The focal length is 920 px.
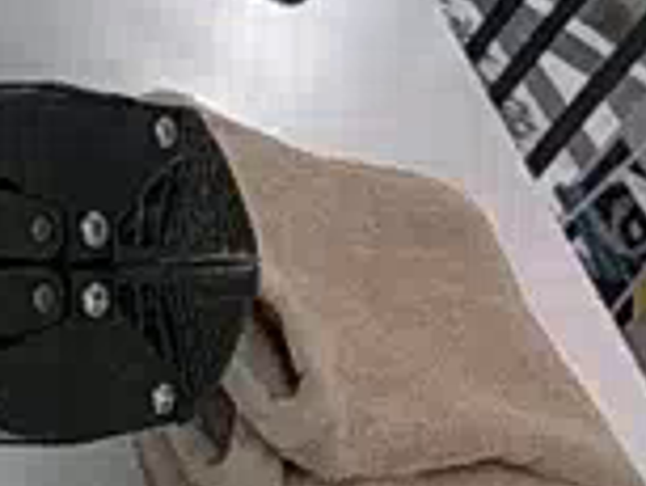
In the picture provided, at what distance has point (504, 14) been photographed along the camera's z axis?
221.4cm

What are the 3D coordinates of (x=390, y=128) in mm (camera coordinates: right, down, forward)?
(45, -73, 600)

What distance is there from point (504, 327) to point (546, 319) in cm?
16.1

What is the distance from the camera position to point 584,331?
52.3cm

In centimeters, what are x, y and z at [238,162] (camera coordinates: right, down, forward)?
(-2.8, -2.9, 35.0)

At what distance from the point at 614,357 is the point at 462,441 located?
26.6 centimetres

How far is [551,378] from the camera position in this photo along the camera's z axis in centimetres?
34.9

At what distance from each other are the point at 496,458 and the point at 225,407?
0.087 m

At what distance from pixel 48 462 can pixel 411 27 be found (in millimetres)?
581

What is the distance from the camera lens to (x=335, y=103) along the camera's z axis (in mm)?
584

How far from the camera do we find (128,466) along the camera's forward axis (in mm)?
289

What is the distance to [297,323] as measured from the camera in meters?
0.282

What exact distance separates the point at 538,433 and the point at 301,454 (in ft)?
0.285

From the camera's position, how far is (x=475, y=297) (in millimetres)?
371

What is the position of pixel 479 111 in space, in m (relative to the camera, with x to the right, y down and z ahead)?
(0.123, -0.103, 0.719)

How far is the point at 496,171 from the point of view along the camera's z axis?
0.643 m

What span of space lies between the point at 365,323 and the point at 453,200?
4.42 inches

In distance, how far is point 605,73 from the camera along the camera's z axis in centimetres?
220.2
